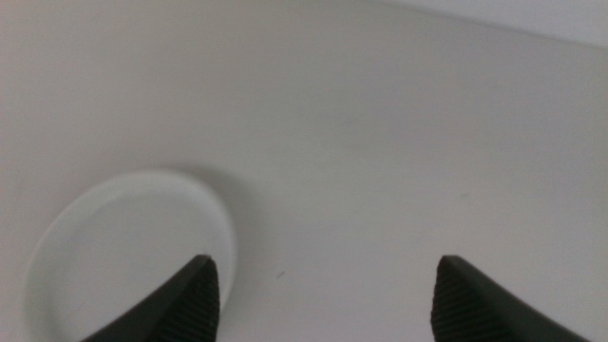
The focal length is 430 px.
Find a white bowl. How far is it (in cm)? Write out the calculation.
Position in the image: (133, 252)
Opposite edges: (28, 274), (233, 229)
Span in the image = √((233 − 28)² + (274 − 229)²) = 210 px
Real span ≈ 18.6 cm
Distance from the camera = focal length × real span / span in the image = 430 × 18.6 / 210 = 38.1 cm
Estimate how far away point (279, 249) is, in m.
0.399
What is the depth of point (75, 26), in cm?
56.7
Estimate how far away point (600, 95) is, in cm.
44.0
